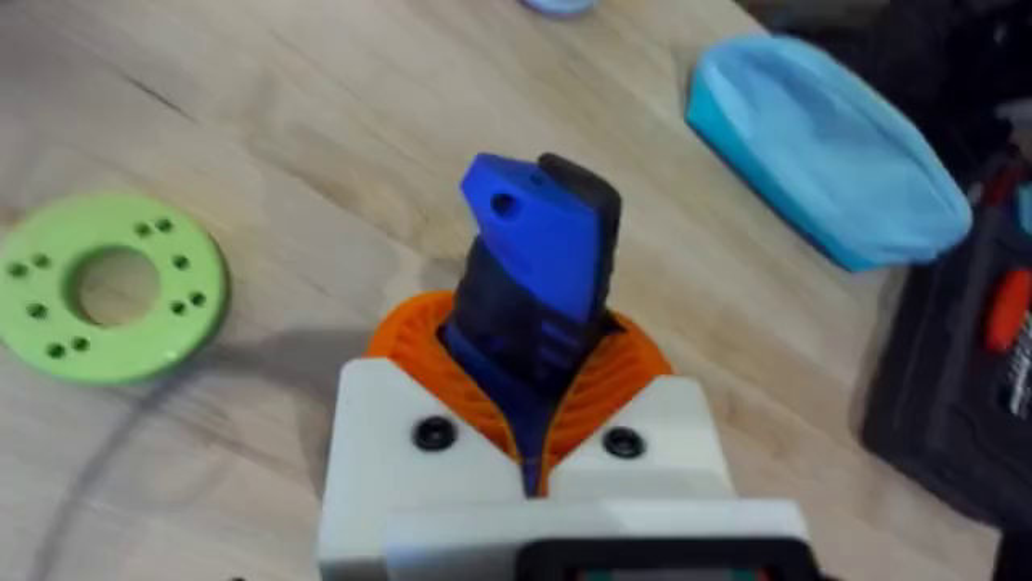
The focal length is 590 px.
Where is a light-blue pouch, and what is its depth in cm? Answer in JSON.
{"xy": [823, 146], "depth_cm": 40.5}
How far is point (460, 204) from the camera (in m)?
0.353
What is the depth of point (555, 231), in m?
0.159
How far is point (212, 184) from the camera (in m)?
0.300
